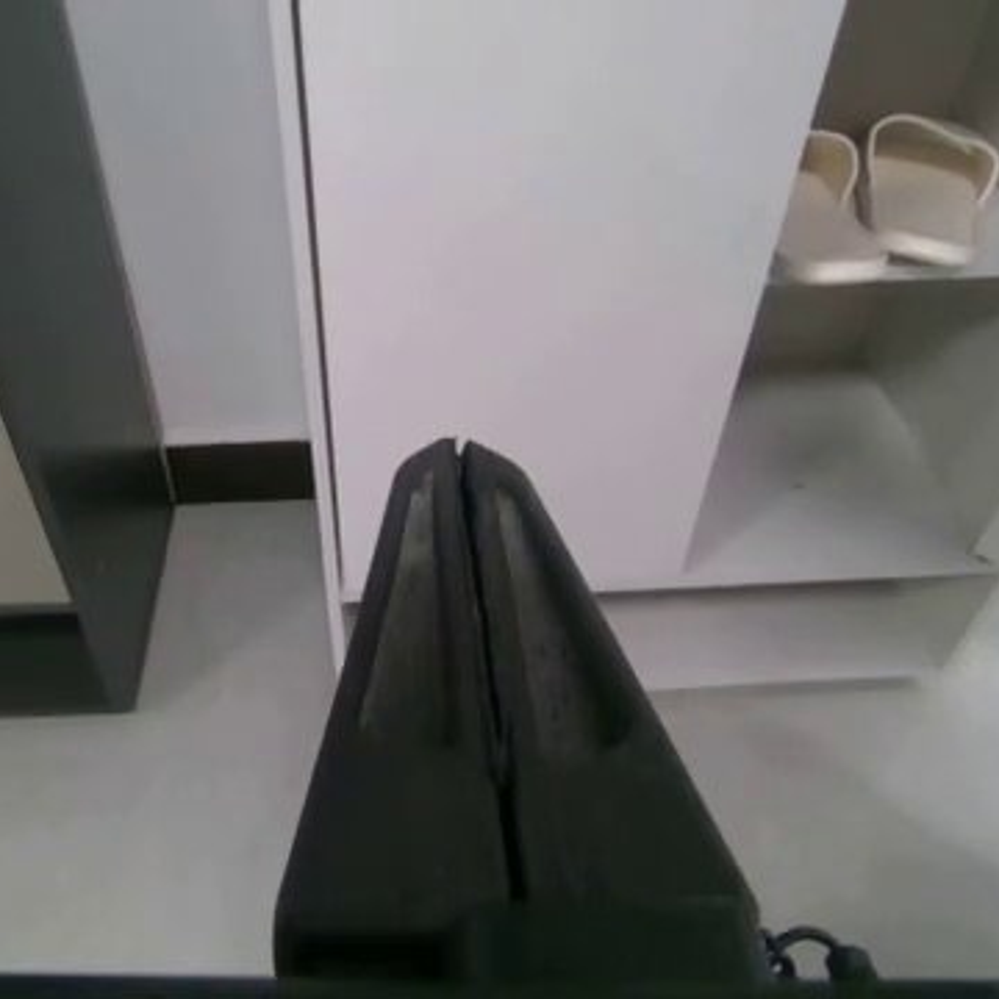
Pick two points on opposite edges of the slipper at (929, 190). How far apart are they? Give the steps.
Actual size ≈ 7.5 cm
Edge pixels: (867, 175), (983, 204)
Apparent size = √((983 − 867)² + (204 − 175)²) = 120 px
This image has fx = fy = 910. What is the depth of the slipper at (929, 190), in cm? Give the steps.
Depth = focal length × actual size ÷ apparent size = 910 × 7.5 ÷ 120 = 56.9 cm
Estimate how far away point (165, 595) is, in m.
0.825
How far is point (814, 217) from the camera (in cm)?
56.0
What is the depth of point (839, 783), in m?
0.681
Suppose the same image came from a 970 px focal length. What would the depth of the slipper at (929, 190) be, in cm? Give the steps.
Depth = focal length × actual size ÷ apparent size = 970 × 7.5 ÷ 120 = 60.6 cm
